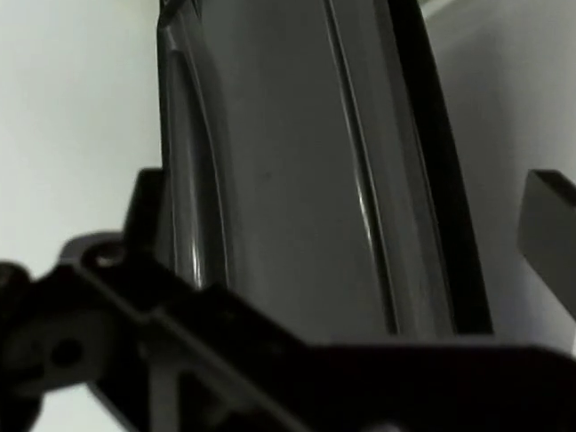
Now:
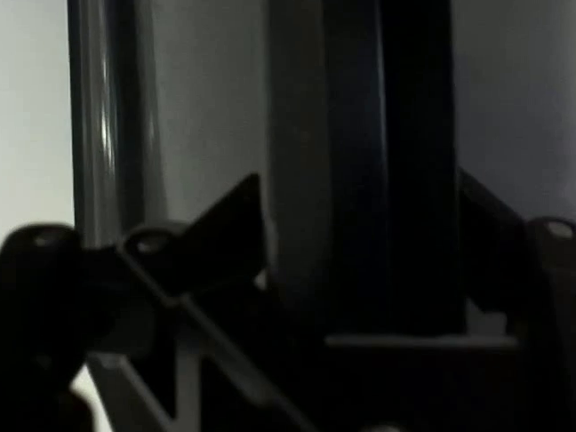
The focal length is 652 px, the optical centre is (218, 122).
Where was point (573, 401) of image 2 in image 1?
on the gripper
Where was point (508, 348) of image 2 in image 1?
on the gripper
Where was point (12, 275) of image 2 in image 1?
on the gripper
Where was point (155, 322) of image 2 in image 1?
on the gripper
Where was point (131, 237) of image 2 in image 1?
on the gripper
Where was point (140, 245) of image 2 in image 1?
on the gripper
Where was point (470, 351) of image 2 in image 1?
on the gripper
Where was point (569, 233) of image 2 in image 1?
on the gripper
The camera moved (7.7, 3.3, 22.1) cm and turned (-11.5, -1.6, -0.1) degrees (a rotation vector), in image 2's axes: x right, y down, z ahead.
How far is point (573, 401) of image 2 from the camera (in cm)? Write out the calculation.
Match in image 1: it moves with the camera, so can't triangulate
Depth ≈ 7.4 cm
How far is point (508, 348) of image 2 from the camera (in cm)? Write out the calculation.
Match in image 1: it moves with the camera, so can't triangulate
Depth ≈ 9.5 cm
